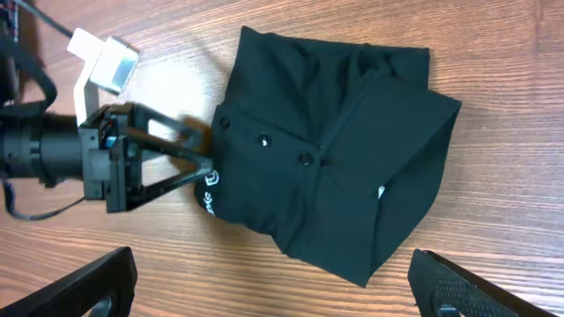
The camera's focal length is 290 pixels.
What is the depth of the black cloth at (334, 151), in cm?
27.1
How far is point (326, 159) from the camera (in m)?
0.256
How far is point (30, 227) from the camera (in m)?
0.462
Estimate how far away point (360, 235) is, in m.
0.253
